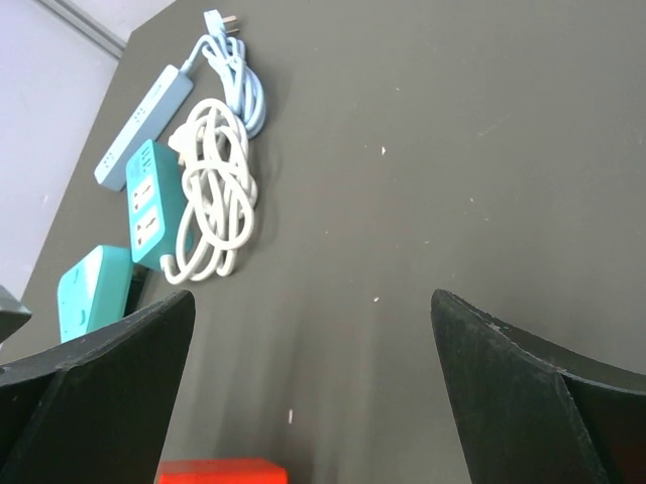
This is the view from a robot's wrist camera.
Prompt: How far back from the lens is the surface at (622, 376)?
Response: About 75 millimetres.

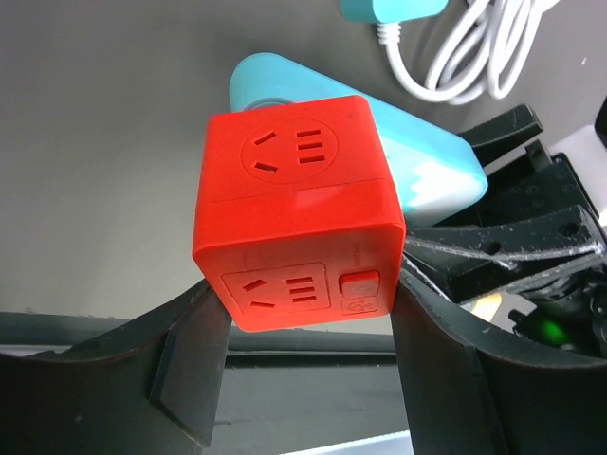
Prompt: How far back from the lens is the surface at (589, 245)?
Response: About 156 millimetres.

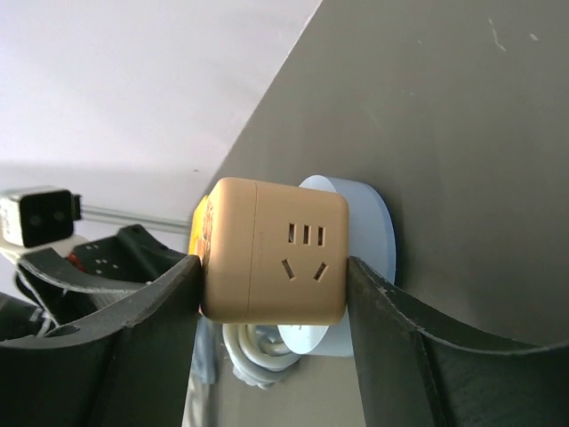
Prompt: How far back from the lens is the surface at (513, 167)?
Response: About 132 millimetres.

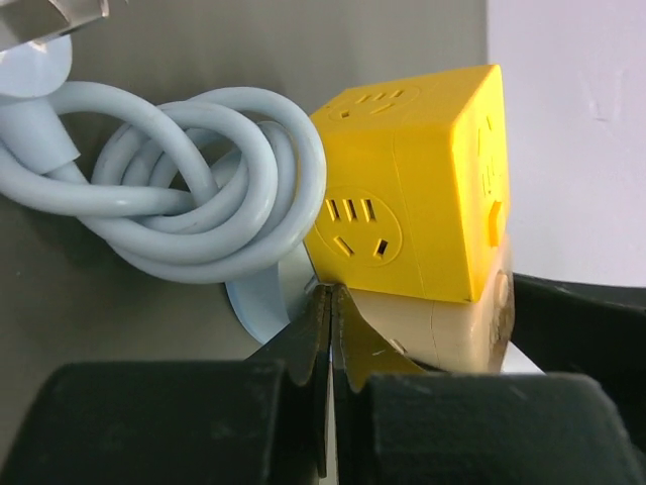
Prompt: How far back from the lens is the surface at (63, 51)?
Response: About 81 millimetres.

